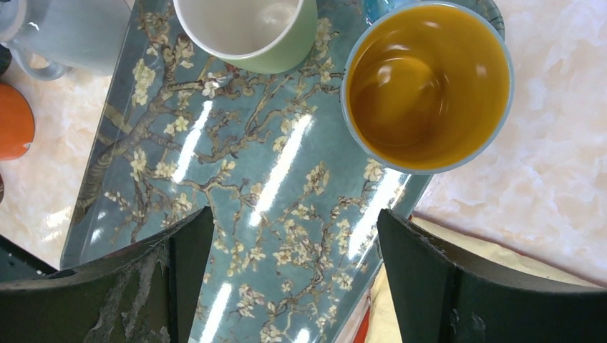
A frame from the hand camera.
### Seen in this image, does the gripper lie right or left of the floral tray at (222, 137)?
right

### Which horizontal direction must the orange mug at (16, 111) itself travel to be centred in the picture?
right

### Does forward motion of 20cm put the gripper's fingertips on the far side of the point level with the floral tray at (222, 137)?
yes

